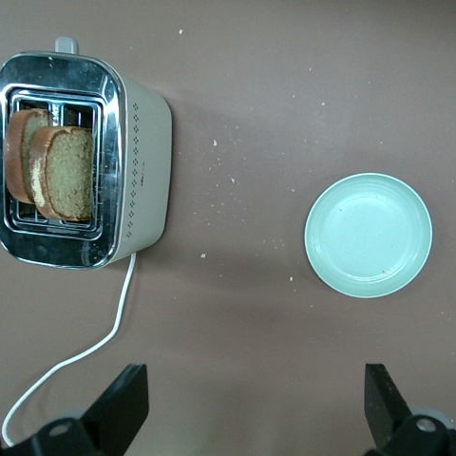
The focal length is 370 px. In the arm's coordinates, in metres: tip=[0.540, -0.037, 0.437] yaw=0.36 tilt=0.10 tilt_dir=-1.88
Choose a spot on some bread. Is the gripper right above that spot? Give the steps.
Bread: at (61, 149)
Going straight down, the gripper lands at: (291, 225)
Error right in the picture ≈ -0.240 m
Error up in the picture ≈ 0.116 m
Picture right, in the arm's axes = (cos(yaw), sin(yaw)) = (cos(0.36), sin(0.36)) = (0.936, 0.352)
Picture up, in the arm's axes = (-sin(yaw), cos(yaw)) = (-0.352, 0.936)
Move = error right × picture right + error up × picture up = -0.240 × (0.936, 0.352) + 0.116 × (-0.352, 0.936) = (-0.265, 0.024) m
New position = tip + move = (0.540, -0.037) + (-0.265, 0.024) = (0.275, -0.013) m
Distance to move = √((-0.265)² + 0.024²) = 0.266 m
Lined up (within 0.02 m)? 0.266 ≥ 0.02, so no
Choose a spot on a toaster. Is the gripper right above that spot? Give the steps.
Toaster: at (84, 94)
Going straight down, the gripper lands at: (291, 225)
Error right in the picture ≈ -0.224 m
Error up in the picture ≈ 0.177 m
Picture right, in the arm's axes = (cos(yaw), sin(yaw)) = (cos(0.36), sin(0.36)) = (0.936, 0.352)
Picture up, in the arm's axes = (-sin(yaw), cos(yaw)) = (-0.352, 0.936)
Move = error right × picture right + error up × picture up = -0.224 × (0.936, 0.352) + 0.177 × (-0.352, 0.936) = (-0.272, 0.087) m
New position = tip + move = (0.540, -0.037) + (-0.272, 0.087) = (0.268, 0.050) m
Distance to move = √((-0.272)² + 0.087²) = 0.286 m
Lined up (within 0.02 m)? 0.286 ≥ 0.02, so no
